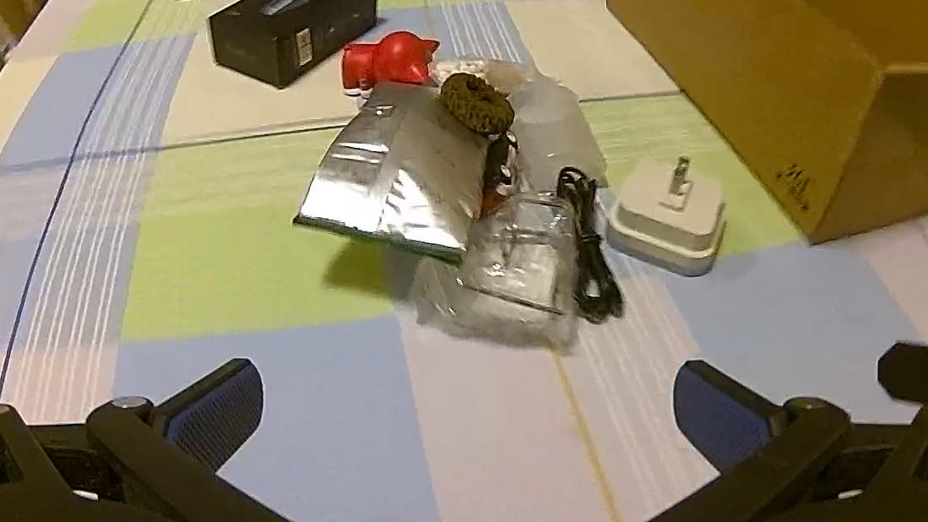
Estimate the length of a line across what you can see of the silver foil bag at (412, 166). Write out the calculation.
True span ≈ 8.2 cm
Edge pixels: (330, 146), (481, 184)
Span in pixels = √((481 − 330)² + (184 − 146)²) = 156 px
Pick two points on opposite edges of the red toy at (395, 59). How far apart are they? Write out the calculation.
True span ≈ 6.9 cm
Edge pixels: (341, 65), (432, 55)
Span in pixels = √((432 − 341)² + (65 − 55)²) = 92 px
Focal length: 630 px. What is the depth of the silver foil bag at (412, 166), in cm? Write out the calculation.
Distance from the camera = focal length × true span ÷ span in pixels = 630 × 8.2 ÷ 156 = 33.1 cm
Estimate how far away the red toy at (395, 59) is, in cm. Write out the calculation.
Distance from the camera = focal length × true span ÷ span in pixels = 630 × 6.9 ÷ 92 = 47.2 cm
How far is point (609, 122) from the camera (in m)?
0.455
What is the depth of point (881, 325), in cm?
31.4
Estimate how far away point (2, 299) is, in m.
0.302
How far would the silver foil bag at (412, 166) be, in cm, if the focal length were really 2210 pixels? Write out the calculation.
Distance from the camera = focal length × true span ÷ span in pixels = 2210 × 8.2 ÷ 156 = 116.2 cm
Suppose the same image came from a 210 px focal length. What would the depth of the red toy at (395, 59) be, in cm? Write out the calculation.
Distance from the camera = focal length × true span ÷ span in pixels = 210 × 6.9 ÷ 92 = 15.8 cm
